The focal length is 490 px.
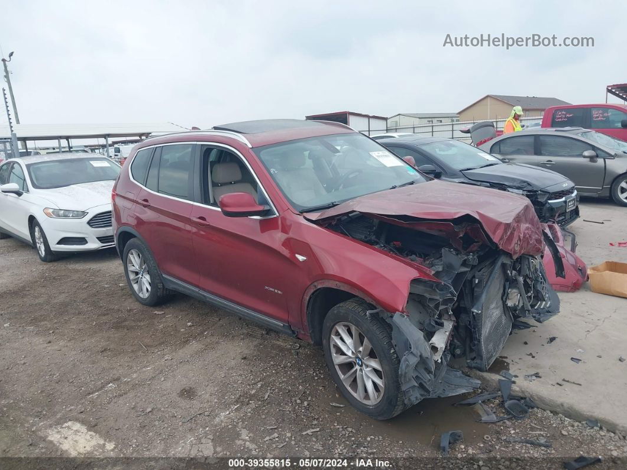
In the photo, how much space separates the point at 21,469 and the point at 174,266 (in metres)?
2.22

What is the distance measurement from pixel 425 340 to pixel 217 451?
146cm

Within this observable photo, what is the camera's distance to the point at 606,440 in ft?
9.55

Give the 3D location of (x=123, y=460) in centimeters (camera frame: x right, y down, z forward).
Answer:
(-118, 140, 304)

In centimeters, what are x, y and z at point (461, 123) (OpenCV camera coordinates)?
(836, -631, 2764)

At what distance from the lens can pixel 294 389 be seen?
3.67 meters

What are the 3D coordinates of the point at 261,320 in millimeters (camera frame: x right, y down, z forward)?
(-420, 691, 3975)

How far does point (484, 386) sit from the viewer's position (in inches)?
138

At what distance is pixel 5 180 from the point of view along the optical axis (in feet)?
30.4

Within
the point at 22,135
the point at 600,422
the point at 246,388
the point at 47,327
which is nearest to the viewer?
the point at 600,422

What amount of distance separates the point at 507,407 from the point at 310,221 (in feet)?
5.98

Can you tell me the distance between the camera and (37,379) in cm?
416

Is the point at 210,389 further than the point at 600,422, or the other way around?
the point at 210,389

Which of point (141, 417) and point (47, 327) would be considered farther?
point (47, 327)

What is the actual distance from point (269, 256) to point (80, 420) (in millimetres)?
1788

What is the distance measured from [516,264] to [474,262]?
0.76 m

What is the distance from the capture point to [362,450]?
9.75 feet

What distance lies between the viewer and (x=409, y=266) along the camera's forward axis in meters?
3.09

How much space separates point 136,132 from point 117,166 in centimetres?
636

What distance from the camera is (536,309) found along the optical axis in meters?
3.99

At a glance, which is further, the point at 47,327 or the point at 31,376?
the point at 47,327

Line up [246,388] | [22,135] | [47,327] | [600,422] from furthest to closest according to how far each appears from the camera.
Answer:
[22,135] > [47,327] > [246,388] > [600,422]

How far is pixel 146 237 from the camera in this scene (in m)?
5.16
